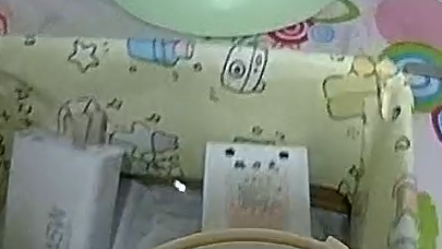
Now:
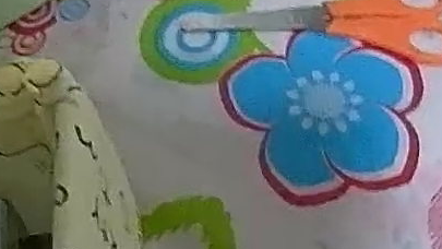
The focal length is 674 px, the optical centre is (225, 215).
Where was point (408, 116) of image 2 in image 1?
out of view
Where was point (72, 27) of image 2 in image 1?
[321, 47]
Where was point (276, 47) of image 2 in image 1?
out of view
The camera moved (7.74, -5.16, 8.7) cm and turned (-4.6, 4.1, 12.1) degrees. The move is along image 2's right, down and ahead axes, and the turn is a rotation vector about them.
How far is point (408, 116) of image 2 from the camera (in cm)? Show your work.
Match in image 1: out of view, so can't triangulate
Depth by eye ≈ 27.4 cm
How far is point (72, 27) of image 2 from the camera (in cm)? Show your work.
Match in image 1: (321, 47)
Lens distortion: too large to triangulate
Depth by eye ≈ 30.5 cm
